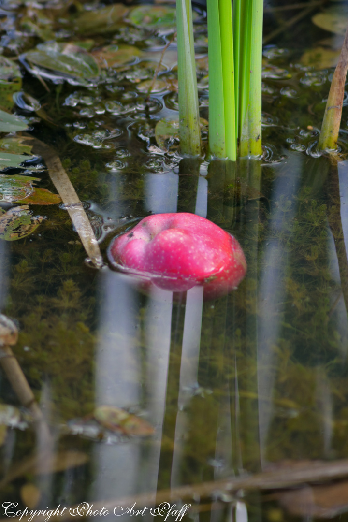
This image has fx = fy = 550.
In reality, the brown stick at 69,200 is 10 mm wide.
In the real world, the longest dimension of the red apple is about 70 mm.
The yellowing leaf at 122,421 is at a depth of 237 mm.
